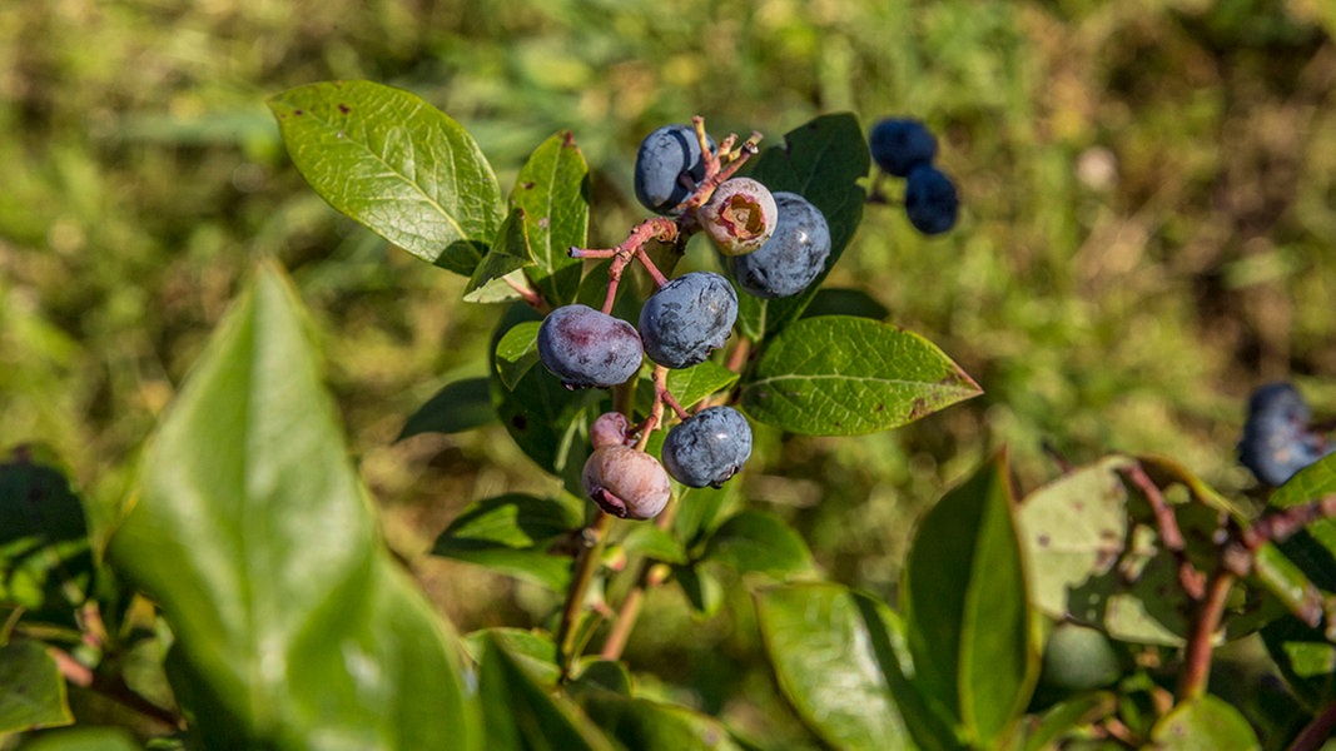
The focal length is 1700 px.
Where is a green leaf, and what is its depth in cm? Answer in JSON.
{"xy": [282, 557], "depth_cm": 17.8}
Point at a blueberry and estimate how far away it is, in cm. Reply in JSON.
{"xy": [589, 347], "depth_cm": 21.8}
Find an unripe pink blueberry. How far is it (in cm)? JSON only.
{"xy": [626, 482], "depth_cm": 22.9}
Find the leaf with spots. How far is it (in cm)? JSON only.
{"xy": [852, 377], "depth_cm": 24.5}
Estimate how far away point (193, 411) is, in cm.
17.3
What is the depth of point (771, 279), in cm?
23.7
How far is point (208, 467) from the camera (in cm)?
17.4
